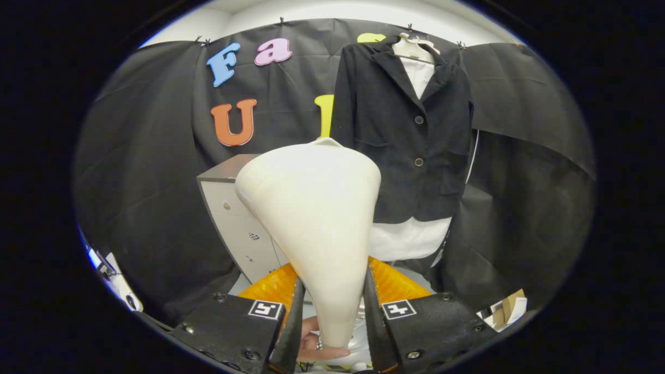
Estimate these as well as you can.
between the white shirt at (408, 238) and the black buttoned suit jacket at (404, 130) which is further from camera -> Out of the white shirt at (408, 238) and the black buttoned suit jacket at (404, 130), the one further from the camera is the white shirt.
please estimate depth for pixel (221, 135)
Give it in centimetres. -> Measured from the camera, pixel (221, 135) is 70.4 cm away.
